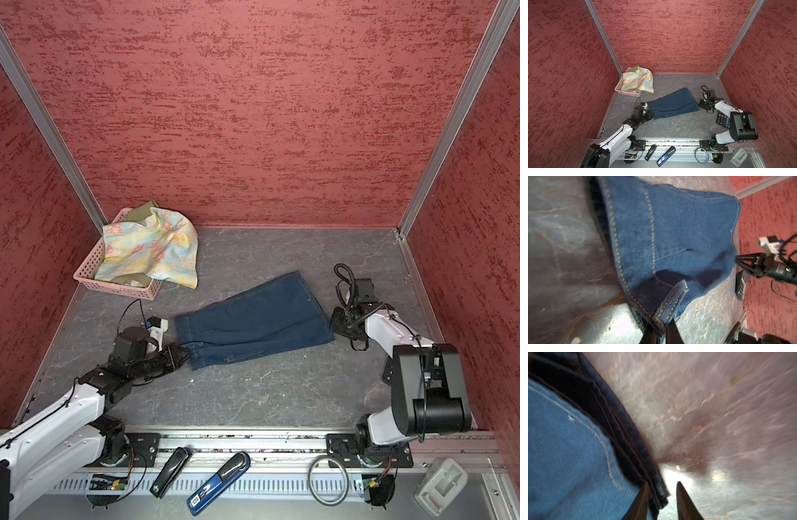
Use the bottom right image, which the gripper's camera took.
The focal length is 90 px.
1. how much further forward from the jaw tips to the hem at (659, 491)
1.6 centimeters
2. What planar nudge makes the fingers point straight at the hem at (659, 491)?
left by 0.1 centimeters; down by 3.1 centimeters
